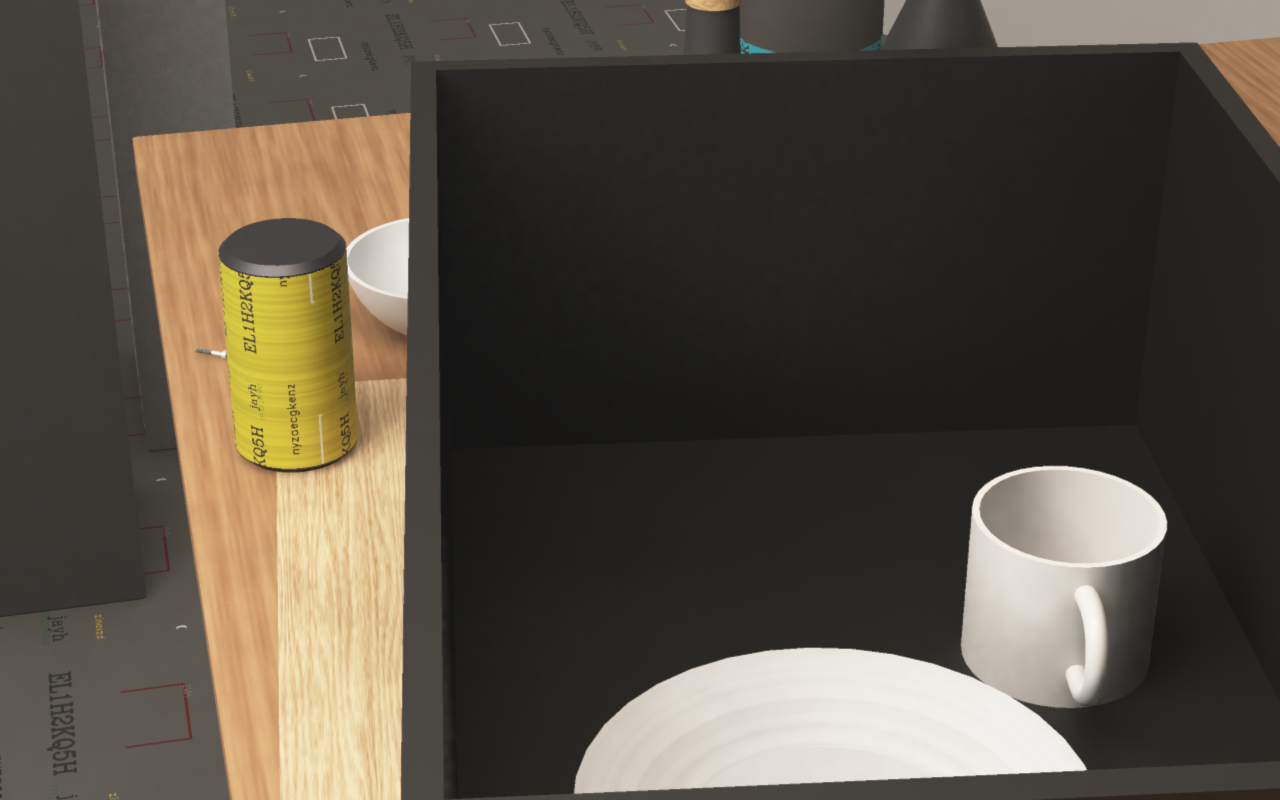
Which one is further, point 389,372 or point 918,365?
point 389,372

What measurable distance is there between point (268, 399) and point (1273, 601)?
0.52m

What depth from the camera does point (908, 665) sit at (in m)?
1.08

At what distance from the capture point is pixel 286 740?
107.8 centimetres

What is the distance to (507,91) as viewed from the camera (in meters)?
1.20

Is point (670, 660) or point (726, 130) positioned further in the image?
point (726, 130)

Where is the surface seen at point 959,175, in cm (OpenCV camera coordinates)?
(16.5, -11.6, 124.4)

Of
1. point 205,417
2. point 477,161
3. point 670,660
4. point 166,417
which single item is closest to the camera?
point 670,660

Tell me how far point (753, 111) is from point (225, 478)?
340 millimetres

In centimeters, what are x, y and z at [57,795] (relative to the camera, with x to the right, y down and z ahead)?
(-56.9, 38.6, 235.4)

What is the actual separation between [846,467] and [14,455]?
1465 mm

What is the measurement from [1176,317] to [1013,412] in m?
0.12

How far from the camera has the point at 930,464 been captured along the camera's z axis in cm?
128.6

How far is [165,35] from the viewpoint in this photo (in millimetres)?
2690

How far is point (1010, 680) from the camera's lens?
1099 mm

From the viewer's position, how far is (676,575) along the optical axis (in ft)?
3.91

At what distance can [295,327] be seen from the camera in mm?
1237
